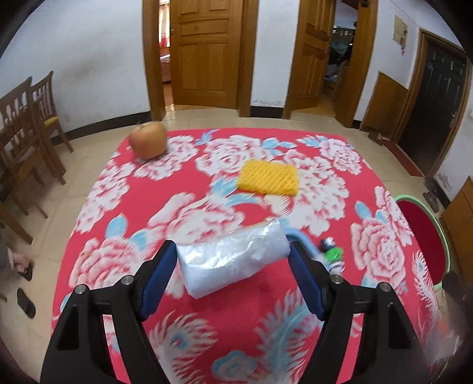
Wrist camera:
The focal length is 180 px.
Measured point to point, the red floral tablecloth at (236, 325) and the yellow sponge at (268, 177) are 18.7 centimeters apart.
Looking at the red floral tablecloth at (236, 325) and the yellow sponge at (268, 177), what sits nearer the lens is the red floral tablecloth.
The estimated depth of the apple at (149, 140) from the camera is 25.9 centimeters.
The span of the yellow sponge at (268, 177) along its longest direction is 8.5 centimeters.
